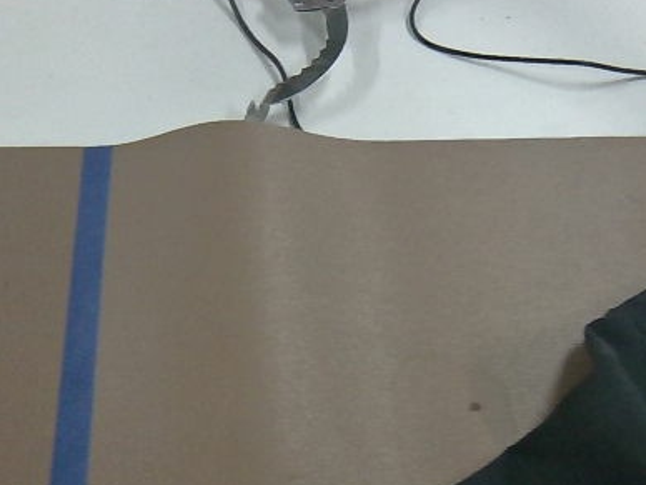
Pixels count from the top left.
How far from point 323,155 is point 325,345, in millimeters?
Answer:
82
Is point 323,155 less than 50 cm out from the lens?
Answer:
Yes
